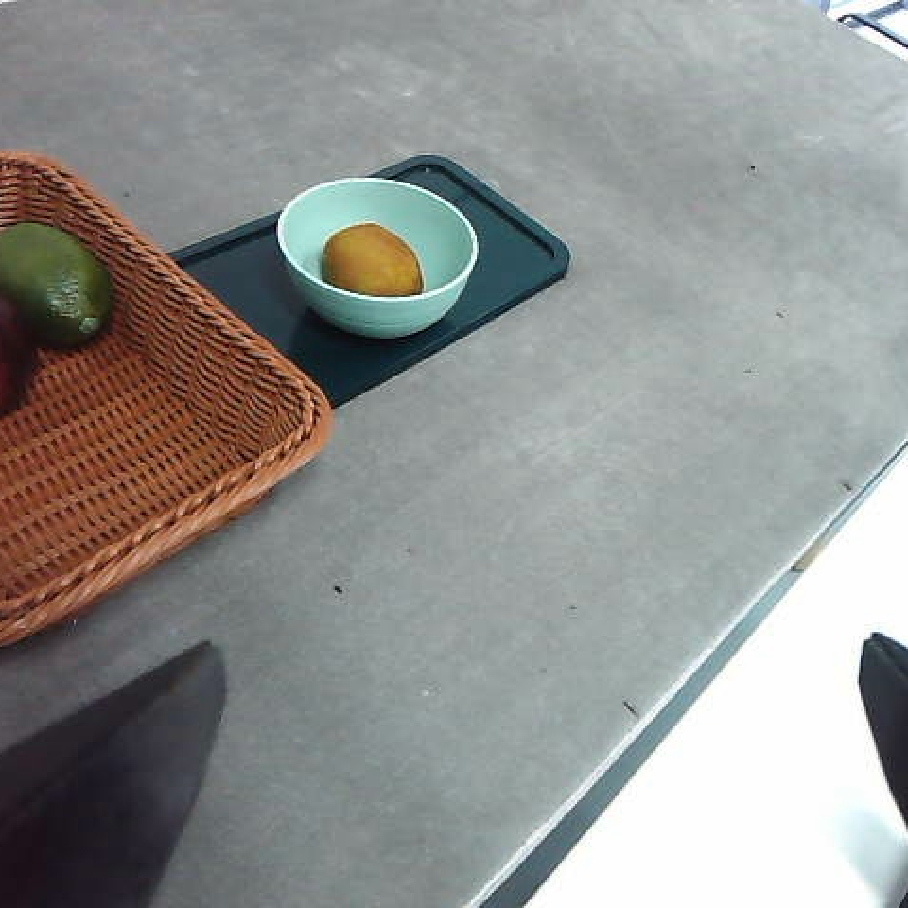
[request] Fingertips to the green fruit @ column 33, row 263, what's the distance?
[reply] 0.445 m, roughly.
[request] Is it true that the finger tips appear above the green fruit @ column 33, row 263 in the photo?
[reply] No.
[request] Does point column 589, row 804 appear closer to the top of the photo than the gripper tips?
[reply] No.
